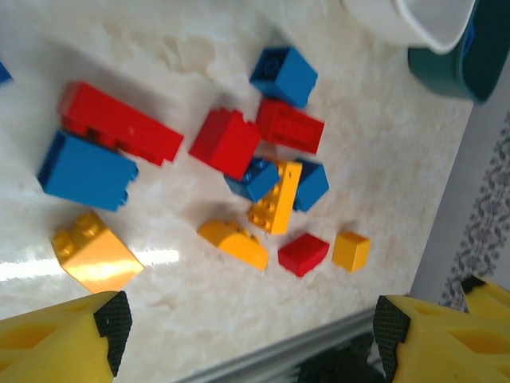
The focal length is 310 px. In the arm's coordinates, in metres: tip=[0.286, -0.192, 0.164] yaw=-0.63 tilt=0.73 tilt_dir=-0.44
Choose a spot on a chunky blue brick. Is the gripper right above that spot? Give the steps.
Chunky blue brick: pixel (84, 169)
Where the gripper would land: (115, 203)
Gap right in the picture ≈ -0.013 m
Gap up in the picture ≈ 0.021 m
Picture right, in the arm's axes = (cos(yaw), sin(yaw)) = (cos(-0.63), sin(-0.63)) = (0.808, -0.589)
Picture up, in the arm's axes = (-sin(yaw), cos(yaw)) = (0.589, 0.808)
Move = gap right × picture right + gap up × picture up = -0.013 × (0.808, -0.589) + 0.021 × (0.589, 0.808) = (0.002, 0.025) m
Target = tip + move = (0.286, -0.192) + (0.002, 0.025) = (0.288, -0.167) m
Distance to move = √(0.002² + 0.025²) = 0.025 m
Lined up (within 0.02 m)? 0.025 ≥ 0.02, so no
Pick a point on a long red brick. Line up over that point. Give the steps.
Long red brick: pixel (119, 124)
Where the gripper would land: (115, 203)
Gap right in the picture ≈ 0.008 m
Gap up in the picture ≈ 0.043 m
Picture right, in the arm's axes = (cos(yaw), sin(yaw)) = (cos(-0.63), sin(-0.63)) = (0.808, -0.589)
Picture up, in the arm's axes = (-sin(yaw), cos(yaw)) = (0.589, 0.808)
Move = gap right × picture right + gap up × picture up = 0.008 × (0.808, -0.589) + 0.043 × (0.589, 0.808) = (0.032, 0.030) m
Target = tip + move = (0.286, -0.192) + (0.032, 0.030) = (0.318, -0.162) m
Distance to move = √(0.032² + 0.030²) = 0.044 m
Lined up before the move (within 0.02 m)? 0.044 ≥ 0.02, so no
